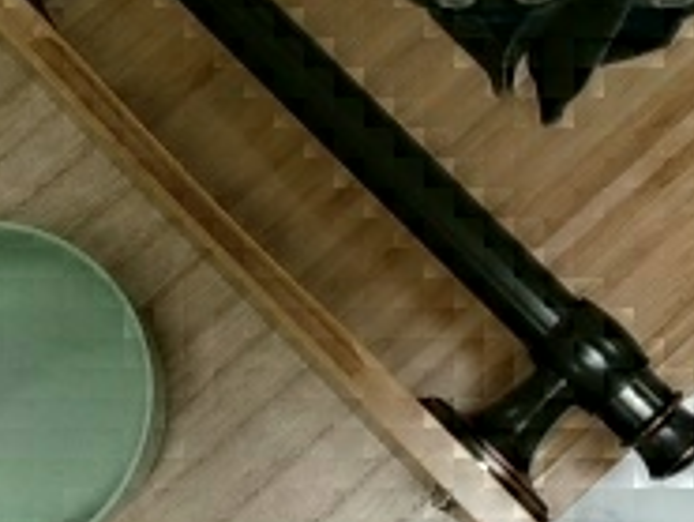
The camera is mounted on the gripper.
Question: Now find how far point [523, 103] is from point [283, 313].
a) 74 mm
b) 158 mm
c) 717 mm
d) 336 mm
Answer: b

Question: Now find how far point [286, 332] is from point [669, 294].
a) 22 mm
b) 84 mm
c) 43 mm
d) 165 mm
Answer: d

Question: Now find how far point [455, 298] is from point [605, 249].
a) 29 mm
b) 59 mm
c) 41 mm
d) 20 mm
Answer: b

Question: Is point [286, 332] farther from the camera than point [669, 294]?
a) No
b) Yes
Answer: a

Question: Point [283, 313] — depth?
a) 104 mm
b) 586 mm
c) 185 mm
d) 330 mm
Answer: d

